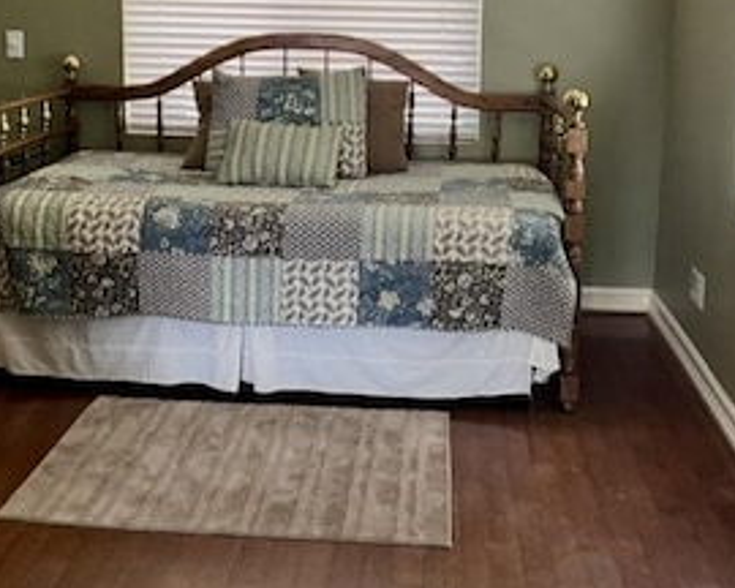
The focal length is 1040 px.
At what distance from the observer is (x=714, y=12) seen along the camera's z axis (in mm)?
3260

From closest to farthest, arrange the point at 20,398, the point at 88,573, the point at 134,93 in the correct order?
the point at 88,573 → the point at 20,398 → the point at 134,93

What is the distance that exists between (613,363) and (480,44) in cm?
131

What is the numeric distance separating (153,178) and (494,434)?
1.43m

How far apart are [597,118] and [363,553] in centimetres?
225

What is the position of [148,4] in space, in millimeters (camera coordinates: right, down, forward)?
(-860, -1140, 3994)

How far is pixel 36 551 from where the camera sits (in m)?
2.38

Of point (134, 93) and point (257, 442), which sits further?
point (134, 93)

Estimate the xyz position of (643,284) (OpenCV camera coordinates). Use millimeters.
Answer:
(1108, -46, 4182)

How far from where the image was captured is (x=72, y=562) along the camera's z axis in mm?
2338

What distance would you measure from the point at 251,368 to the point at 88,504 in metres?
0.78

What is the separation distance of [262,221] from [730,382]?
1.43 meters

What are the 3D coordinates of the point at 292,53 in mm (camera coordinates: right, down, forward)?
(-291, -940, 3975)

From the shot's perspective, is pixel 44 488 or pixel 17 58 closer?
pixel 44 488

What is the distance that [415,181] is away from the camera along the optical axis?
361 cm

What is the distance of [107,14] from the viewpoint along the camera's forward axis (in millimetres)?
4007

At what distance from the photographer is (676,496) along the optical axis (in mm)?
2674

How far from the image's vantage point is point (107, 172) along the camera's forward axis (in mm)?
3555

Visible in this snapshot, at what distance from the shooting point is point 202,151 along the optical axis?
148 inches

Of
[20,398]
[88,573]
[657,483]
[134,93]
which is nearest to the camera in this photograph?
[88,573]

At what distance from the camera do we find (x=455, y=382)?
321 centimetres

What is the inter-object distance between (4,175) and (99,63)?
671 mm

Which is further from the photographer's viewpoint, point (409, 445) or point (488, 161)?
point (488, 161)
